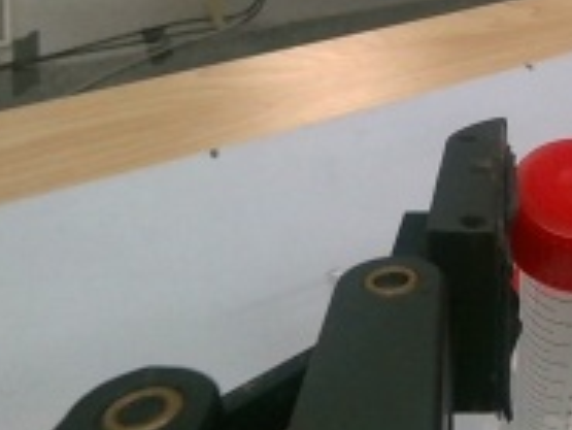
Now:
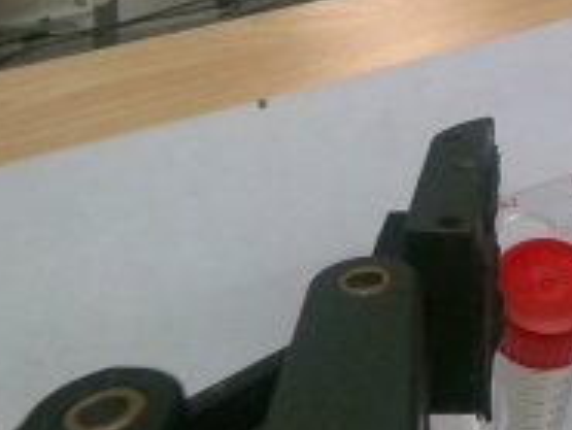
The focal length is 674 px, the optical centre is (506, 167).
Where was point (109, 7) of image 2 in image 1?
[29, 41]
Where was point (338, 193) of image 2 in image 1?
[287, 234]
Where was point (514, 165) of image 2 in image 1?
hidden
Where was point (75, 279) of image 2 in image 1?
[44, 318]
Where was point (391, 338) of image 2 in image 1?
on the gripper
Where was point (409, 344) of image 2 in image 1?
on the gripper
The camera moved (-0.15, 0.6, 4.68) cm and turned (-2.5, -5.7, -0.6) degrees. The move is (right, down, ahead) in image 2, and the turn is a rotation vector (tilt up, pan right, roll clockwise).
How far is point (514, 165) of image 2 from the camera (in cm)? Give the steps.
In image 1: hidden, so can't triangulate
Estimated depth ≈ 30.6 cm
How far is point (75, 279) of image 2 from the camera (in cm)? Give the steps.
In image 1: (44, 318)
Lens distortion: small
Corrected for the turn = (44, 318) rotated by (2.5, 5.7, 0.6) degrees = (139, 275)
Parallax in x = 139 - 75 = 64 px
Pixels from centre = 139 - 506 = -367 px
Depth = (focal length × move right - pixels from centre × move ahead) / parallax = (674 × (-0.15) - (-367) × 4.68) / 64 = (-101.1 - (-1717.56)) / 64 = 1616.46 / 64 = 25.3 cm
